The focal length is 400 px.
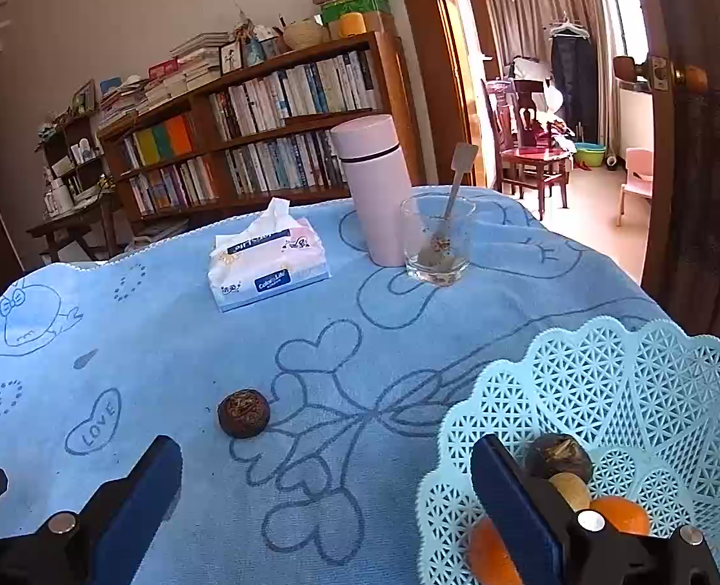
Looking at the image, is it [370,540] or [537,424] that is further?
[537,424]

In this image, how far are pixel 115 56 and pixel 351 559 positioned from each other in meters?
2.450

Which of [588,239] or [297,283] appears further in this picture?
[588,239]

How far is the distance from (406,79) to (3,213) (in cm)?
524.2

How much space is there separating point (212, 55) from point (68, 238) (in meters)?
2.245

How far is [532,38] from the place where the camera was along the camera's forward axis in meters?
3.770

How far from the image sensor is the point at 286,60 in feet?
3.896

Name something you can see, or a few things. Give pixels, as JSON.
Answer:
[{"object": "basket", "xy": [682, 426]}]

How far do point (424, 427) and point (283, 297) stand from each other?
22.2 centimetres

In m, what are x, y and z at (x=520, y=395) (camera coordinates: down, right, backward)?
(0.057, 0.093, -0.211)

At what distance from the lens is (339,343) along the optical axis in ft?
1.089

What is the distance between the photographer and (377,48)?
1.026 metres

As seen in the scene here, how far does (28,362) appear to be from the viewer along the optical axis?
1.244 ft

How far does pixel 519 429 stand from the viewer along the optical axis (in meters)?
0.205

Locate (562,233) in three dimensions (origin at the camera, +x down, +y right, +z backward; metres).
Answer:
(-0.396, 1.278, -2.255)

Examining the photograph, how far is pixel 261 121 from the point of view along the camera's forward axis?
1414 mm

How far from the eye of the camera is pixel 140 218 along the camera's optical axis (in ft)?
6.419

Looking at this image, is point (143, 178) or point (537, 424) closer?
point (537, 424)
